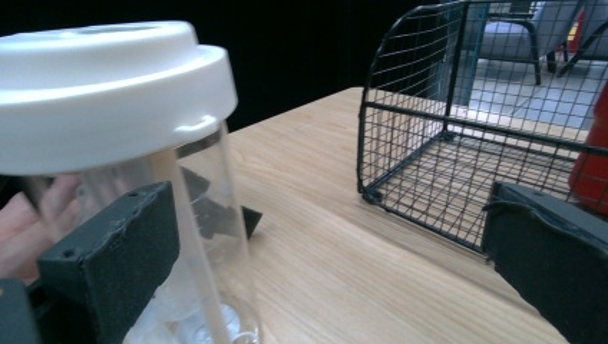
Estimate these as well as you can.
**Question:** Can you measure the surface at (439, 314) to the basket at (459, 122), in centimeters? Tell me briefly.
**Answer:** roughly 12.5 cm

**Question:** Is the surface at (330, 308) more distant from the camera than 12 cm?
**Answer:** Yes

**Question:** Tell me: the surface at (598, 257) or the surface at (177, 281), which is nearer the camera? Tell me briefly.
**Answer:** Pretty sure it's the surface at (598, 257).

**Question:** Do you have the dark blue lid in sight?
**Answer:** No

